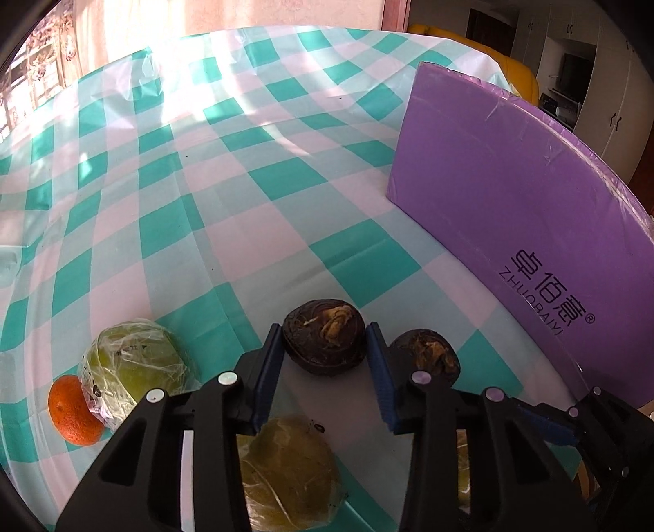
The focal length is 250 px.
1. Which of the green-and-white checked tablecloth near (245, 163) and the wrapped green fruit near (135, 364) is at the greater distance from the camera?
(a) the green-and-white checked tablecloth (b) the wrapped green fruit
(a) the green-and-white checked tablecloth
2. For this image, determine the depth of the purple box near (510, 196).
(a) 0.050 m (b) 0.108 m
(b) 0.108 m
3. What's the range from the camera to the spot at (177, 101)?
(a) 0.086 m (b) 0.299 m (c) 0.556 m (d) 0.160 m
(b) 0.299 m
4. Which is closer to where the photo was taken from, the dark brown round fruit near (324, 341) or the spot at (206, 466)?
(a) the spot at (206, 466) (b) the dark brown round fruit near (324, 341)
(a) the spot at (206, 466)
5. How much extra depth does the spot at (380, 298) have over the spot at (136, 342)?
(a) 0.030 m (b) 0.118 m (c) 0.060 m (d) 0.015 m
(c) 0.060 m
